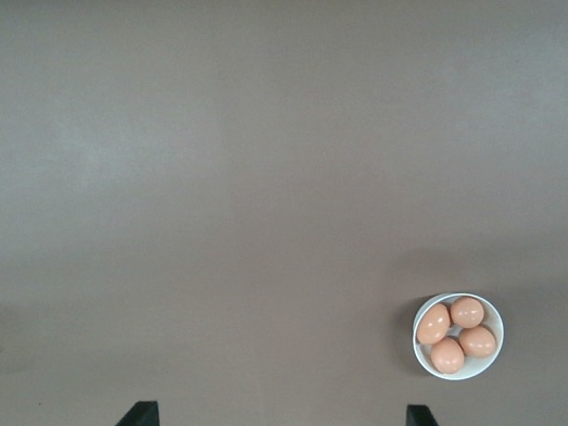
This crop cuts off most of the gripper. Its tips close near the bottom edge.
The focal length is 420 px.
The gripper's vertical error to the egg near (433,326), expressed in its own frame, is 6.8 centimetres down.
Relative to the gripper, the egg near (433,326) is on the right.
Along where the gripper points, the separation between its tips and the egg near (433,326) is 36.8 centimetres.
